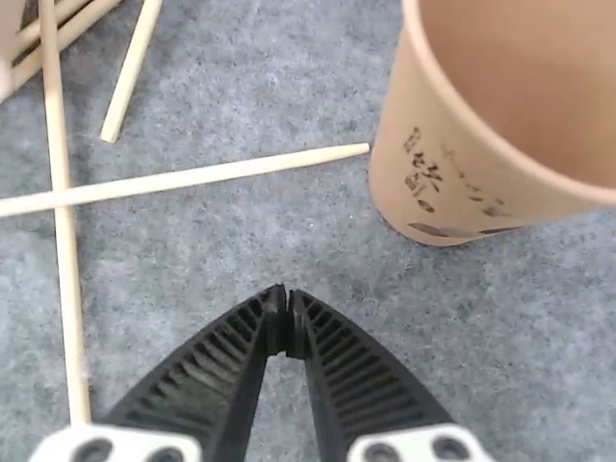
1. Give the depth of the spot at [55, 287] relative to the camera. Report lengths in centimetres.
That's 14.8cm.
2. Depth check: which is nearer the camera, the spot at [289, 420] or the spot at [248, 89]?
The spot at [289, 420] is closest.
3. Using depth, how far is the spot at [55, 287] from the spot at [248, 89]? Report lengths in centimetres.
approx 10.1cm
4. What's the as-the-crow-flies distance from the spot at [289, 420] to the spot at [303, 202]? Report lengths in centimetres.
Best guess: 7.5cm.
5. If you measured straight from the spot at [416, 370] to the spot at [574, 206] with a ruler, what would you get? Report lengths in centimetres.
Approximately 9.0cm.
6. Give me the range from the camera to the spot at [243, 343]. Report lengths in centimetres.
Its depth is about 10.5cm.
